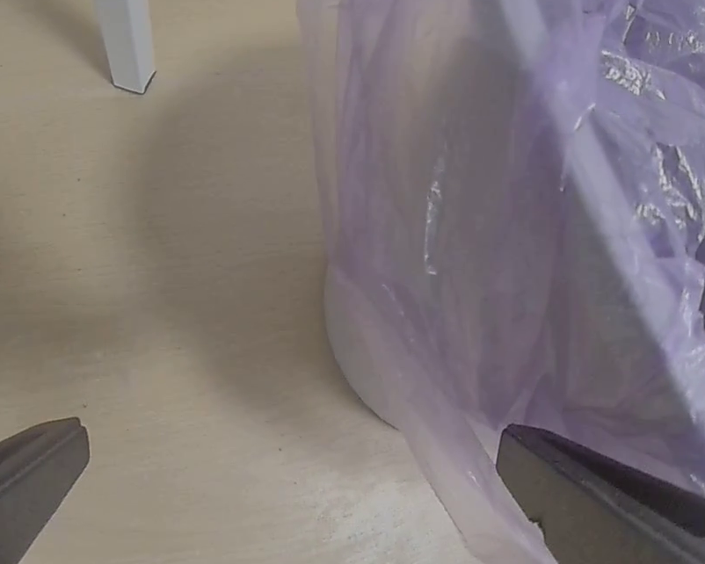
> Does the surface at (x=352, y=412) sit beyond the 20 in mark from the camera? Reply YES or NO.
NO
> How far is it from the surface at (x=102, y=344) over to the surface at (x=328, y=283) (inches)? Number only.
5.7
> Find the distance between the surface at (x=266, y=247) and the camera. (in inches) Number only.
11.6
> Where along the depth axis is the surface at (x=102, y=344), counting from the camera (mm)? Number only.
247
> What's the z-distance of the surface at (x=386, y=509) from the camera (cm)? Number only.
27.7
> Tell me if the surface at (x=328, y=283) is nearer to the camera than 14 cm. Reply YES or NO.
NO
